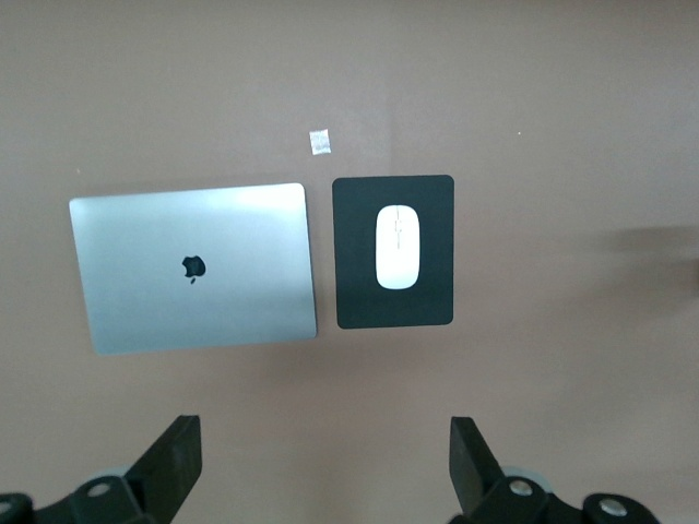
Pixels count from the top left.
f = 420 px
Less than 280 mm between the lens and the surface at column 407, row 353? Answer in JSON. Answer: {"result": false}
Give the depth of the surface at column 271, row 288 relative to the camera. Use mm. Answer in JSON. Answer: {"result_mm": 568}
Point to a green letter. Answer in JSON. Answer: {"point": null}
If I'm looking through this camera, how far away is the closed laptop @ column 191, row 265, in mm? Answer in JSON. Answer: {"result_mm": 557}
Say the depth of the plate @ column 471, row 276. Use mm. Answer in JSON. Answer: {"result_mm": null}
